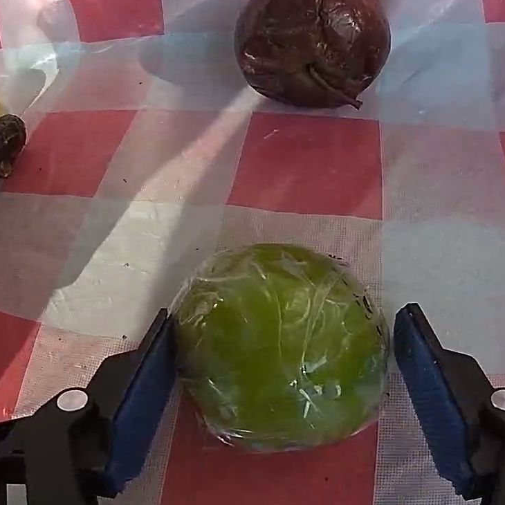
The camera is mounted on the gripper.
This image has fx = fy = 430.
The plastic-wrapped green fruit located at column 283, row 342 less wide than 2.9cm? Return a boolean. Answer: false
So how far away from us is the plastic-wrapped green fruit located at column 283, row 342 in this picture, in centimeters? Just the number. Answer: 9.1
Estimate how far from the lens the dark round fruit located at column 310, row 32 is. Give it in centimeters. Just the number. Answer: 14.7
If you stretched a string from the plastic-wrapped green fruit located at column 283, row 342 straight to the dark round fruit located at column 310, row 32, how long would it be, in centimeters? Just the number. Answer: 11.0
